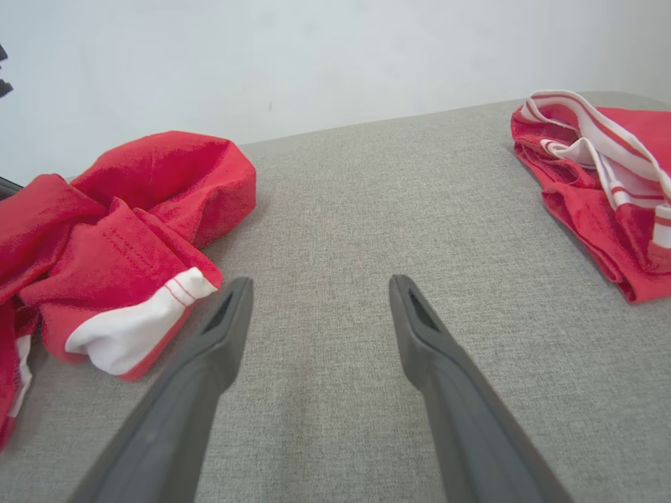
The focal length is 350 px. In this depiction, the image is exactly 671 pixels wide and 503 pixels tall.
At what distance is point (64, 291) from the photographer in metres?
0.16

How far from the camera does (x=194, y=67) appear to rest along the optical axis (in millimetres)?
545

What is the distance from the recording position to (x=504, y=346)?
15.7 cm

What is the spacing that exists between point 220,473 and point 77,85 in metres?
0.68

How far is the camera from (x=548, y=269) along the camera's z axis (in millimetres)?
185

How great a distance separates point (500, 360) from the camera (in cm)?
15.2

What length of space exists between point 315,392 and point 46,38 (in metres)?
0.69

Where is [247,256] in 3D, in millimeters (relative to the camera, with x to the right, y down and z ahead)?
(-58, 3, 227)

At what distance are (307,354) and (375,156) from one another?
0.675 feet

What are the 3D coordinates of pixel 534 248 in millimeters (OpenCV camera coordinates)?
(114, -2, 197)

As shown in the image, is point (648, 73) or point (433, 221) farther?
point (648, 73)

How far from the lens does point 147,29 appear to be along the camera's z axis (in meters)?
0.52

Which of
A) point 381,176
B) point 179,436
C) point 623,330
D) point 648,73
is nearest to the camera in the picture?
point 179,436

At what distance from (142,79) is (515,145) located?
0.56 metres

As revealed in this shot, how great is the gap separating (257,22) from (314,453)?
564 mm

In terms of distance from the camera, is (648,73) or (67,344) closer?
(67,344)

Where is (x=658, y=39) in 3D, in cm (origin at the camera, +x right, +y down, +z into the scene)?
(46.8, -30.8, 49.5)

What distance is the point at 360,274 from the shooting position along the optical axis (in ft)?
0.66

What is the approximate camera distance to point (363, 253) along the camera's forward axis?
212mm

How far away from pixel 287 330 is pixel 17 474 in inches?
5.73

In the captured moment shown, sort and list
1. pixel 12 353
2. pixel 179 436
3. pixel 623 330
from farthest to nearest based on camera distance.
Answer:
pixel 12 353
pixel 623 330
pixel 179 436

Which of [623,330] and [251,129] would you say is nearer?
[623,330]

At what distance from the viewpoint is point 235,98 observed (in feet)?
1.87
